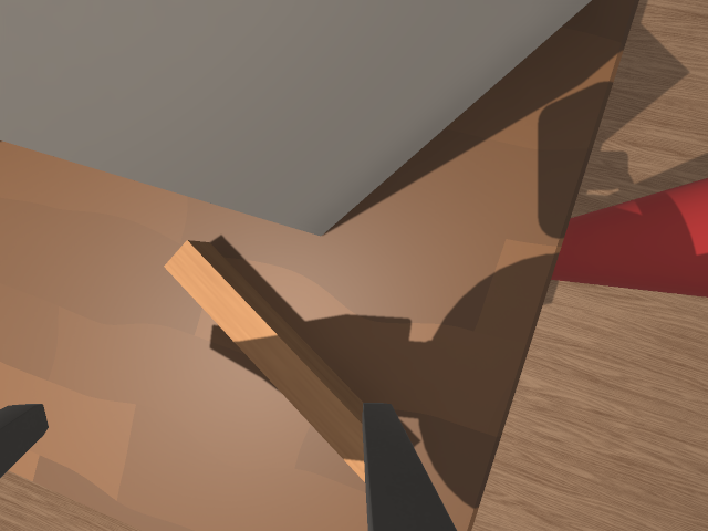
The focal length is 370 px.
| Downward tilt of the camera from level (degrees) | 81 |
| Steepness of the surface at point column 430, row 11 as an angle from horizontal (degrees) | 90 |
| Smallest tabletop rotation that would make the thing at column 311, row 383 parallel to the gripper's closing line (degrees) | 44 |
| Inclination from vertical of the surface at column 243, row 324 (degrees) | 90 |
